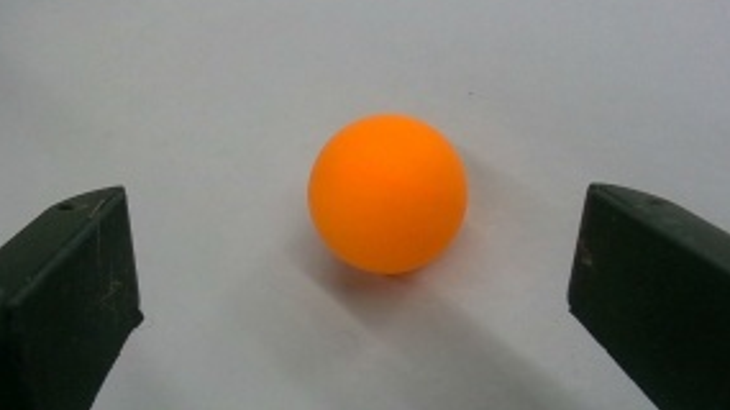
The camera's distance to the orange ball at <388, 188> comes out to thirteen centimetres.
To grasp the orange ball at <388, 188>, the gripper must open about four centimetres.
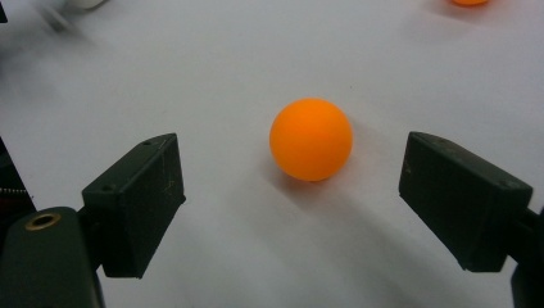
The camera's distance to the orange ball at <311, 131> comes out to twelve centimetres.
